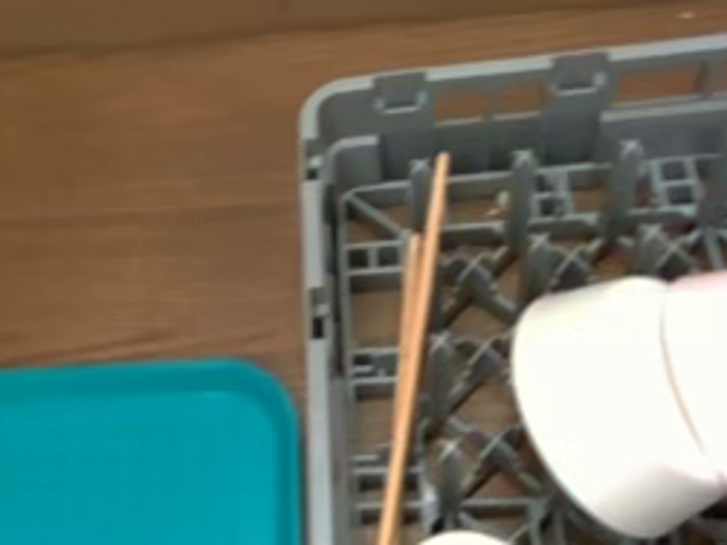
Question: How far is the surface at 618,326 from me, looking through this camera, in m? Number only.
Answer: 0.426

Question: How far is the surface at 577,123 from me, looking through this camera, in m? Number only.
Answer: 0.567

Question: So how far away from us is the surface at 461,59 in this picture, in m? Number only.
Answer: 0.677

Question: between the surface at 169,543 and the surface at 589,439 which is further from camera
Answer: surface at 169,543

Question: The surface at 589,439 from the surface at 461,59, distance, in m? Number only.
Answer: 0.344

